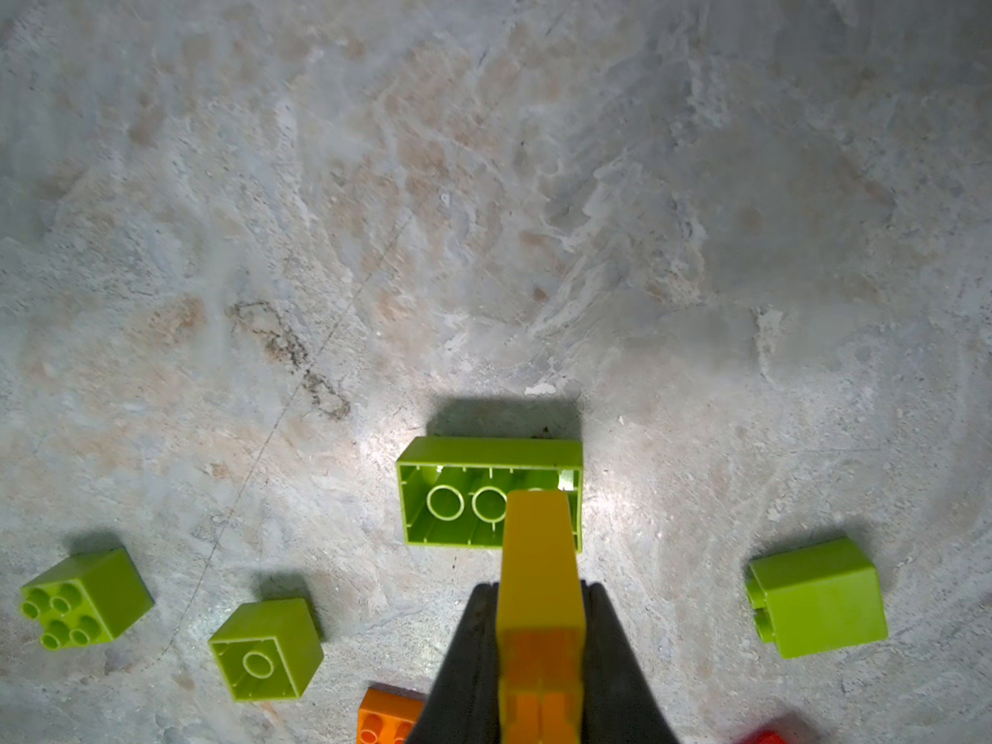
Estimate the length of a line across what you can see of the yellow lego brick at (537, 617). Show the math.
Actual span ~ 1.5 cm
Edges: (496, 617), (584, 617)
Span in the image = 584 - 496 = 88 px
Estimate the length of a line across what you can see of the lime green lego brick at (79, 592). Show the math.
Actual span ~ 3.9 cm
Edges: (62, 561), (108, 641)
Span in the image = sqrt((108 - 62)**2 + (641 - 561)**2) = 92 px
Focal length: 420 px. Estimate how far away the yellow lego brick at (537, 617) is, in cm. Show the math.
Distance = focal length * actual span / span in the image = 420 * 1.5 / 88 = 7.2 cm
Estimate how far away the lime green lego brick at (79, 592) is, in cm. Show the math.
Distance = focal length * actual span / span in the image = 420 * 3.9 / 92 = 17.8 cm
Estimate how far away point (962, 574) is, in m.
0.166
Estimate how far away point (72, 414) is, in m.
0.170
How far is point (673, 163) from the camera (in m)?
0.131
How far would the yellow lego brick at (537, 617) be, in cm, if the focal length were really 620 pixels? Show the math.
Distance = focal length * actual span / span in the image = 620 * 1.5 / 88 = 10.6 cm
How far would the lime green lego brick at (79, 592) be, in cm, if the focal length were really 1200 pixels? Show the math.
Distance = focal length * actual span / span in the image = 1200 * 3.9 / 92 = 50.9 cm
